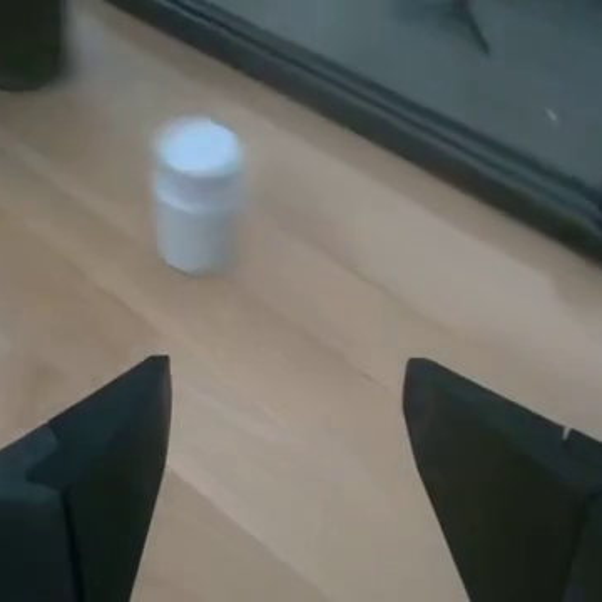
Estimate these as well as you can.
Find the gripper displacement, left-right and up-down in the camera view, that aligns it with the white pill bottle at (198, 178). Give it in centimetres. Number only. Count right and down as positive.
[-2.7, -2.4]
Estimate how far from the lens the white pill bottle at (198, 178) is. Give it in centimetres. Number only.
23.3
